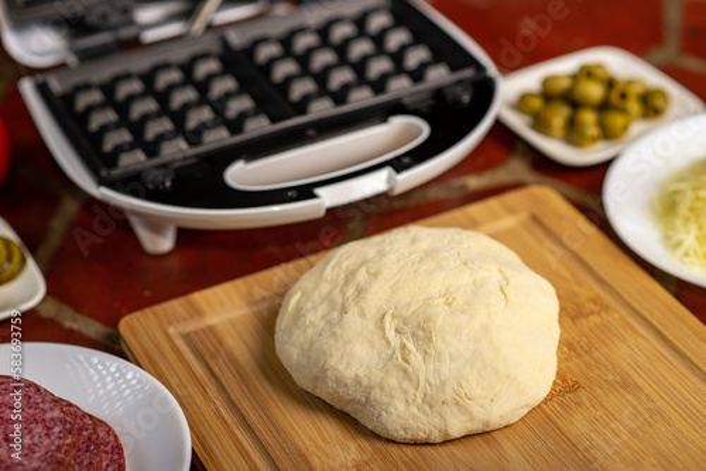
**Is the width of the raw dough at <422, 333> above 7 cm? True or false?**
true

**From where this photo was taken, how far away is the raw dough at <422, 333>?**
614 mm

